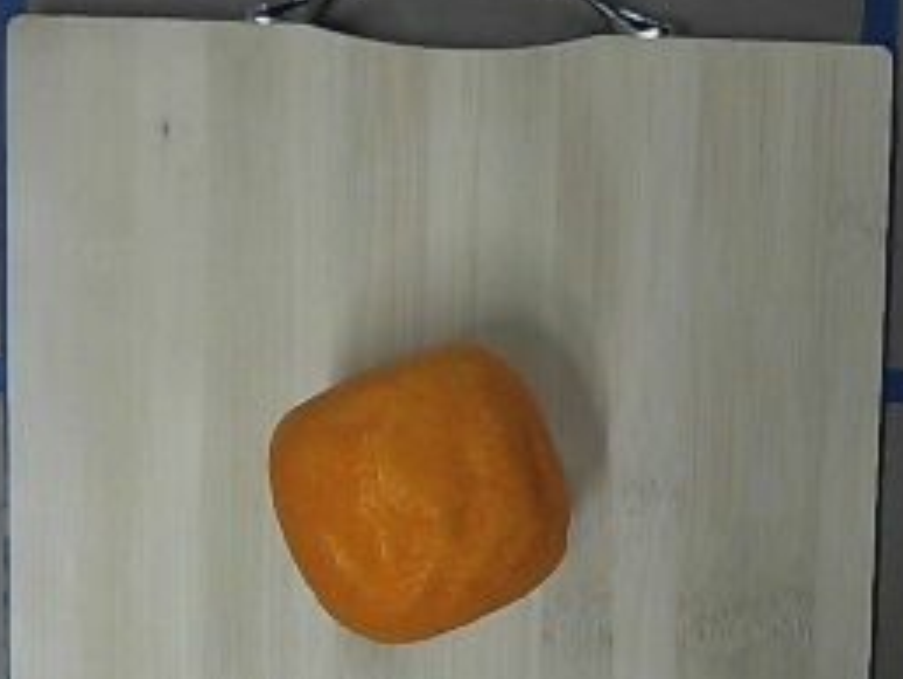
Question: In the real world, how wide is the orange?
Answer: approximately 7 cm

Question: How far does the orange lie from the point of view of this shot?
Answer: approximately 39 cm

